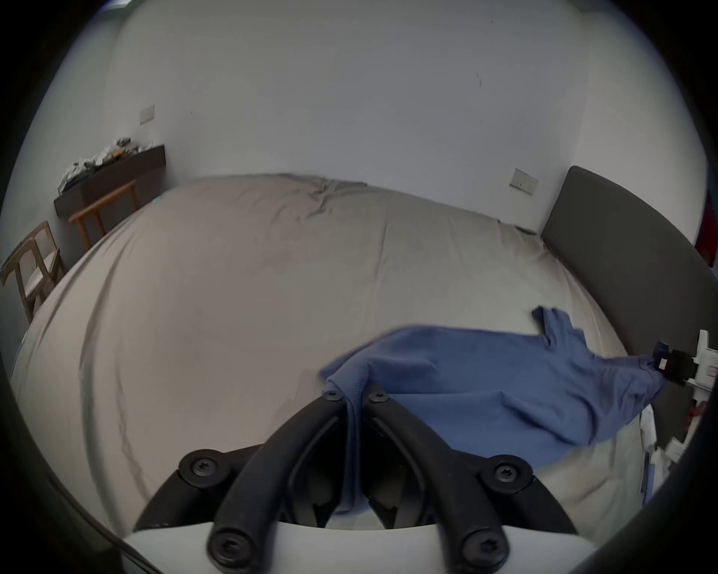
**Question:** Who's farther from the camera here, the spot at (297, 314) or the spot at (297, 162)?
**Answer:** The spot at (297, 162)

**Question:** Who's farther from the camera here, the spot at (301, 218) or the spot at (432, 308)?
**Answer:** The spot at (301, 218)

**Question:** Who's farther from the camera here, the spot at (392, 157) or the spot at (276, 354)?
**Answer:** The spot at (392, 157)

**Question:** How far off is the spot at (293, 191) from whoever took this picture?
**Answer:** 71.5 cm

